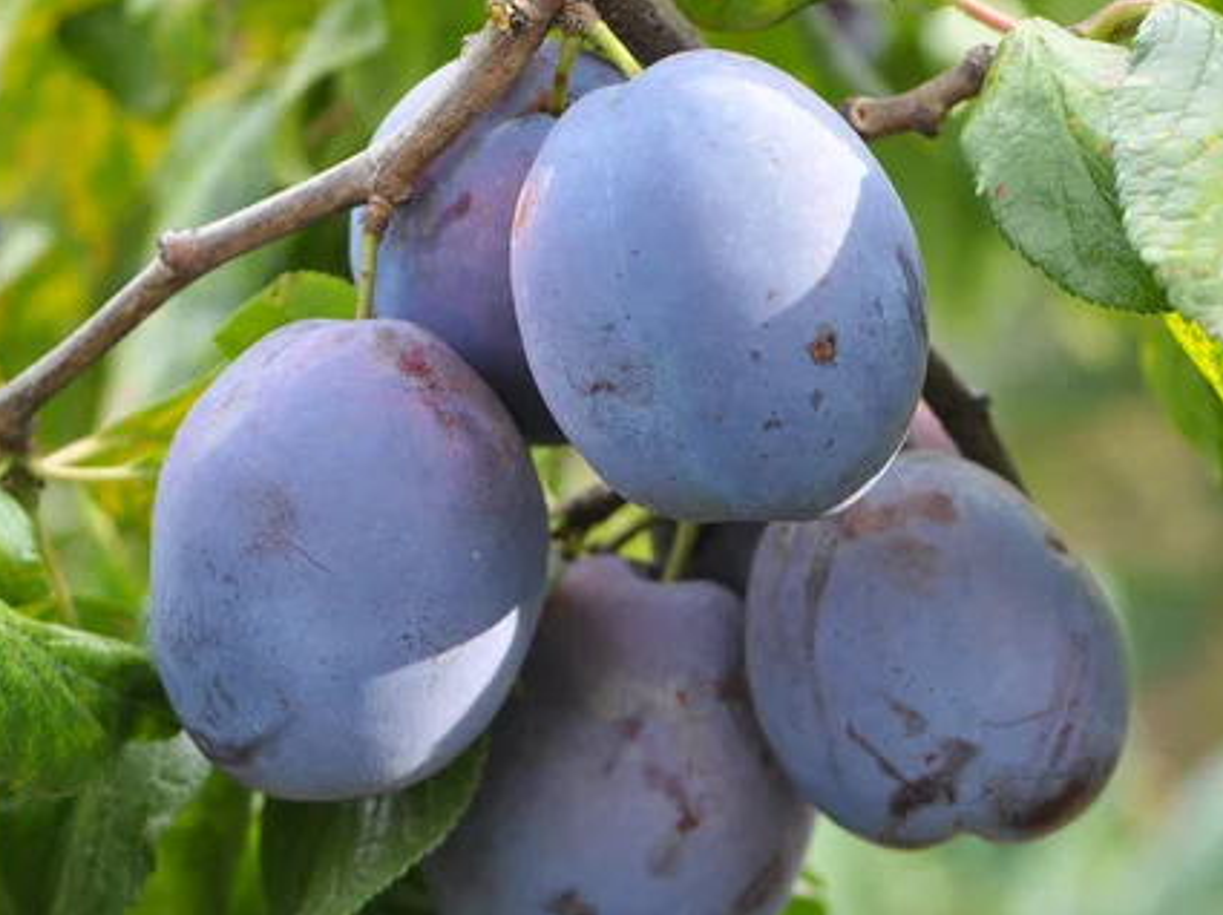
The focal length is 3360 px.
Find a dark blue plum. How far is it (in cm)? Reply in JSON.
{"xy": [343, 562], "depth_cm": 33.8}
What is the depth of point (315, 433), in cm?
34.1
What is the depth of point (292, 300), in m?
0.38
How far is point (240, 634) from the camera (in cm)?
33.9
